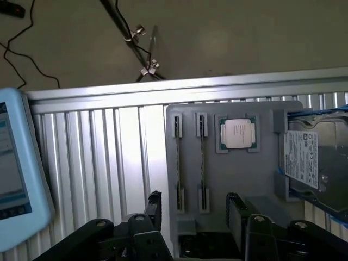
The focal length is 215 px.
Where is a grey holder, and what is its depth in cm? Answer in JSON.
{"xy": [239, 180], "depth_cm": 32.4}
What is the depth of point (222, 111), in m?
0.32
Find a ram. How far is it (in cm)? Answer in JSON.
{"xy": [202, 164], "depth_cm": 31.8}
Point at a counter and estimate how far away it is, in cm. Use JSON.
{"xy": [98, 157], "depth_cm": 33.4}
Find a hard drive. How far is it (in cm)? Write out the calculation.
Position in the image: (307, 157)
Edges: (315, 111), (315, 205)
Apparent size = 205 - 111 = 94 px
Real size: about 10.3 cm
Depth = focal length * real size / apparent size = 215 * 10.3 / 94 = 23.6 cm
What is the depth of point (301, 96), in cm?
32.6
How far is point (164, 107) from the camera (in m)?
0.33
